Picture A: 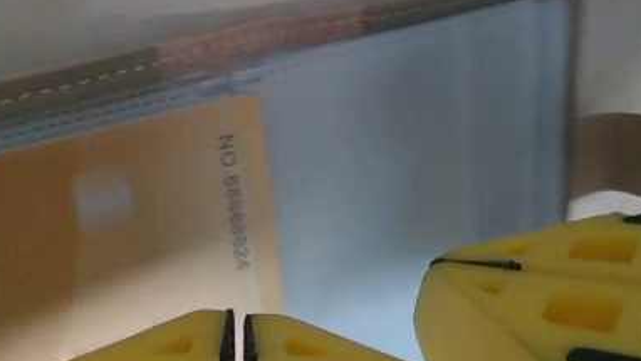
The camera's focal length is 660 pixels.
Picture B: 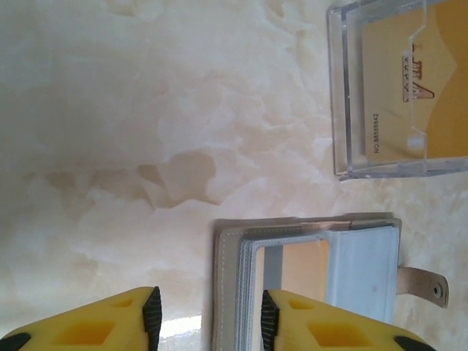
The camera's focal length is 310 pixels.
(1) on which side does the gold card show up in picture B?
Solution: right
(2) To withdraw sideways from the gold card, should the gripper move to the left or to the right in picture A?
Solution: right
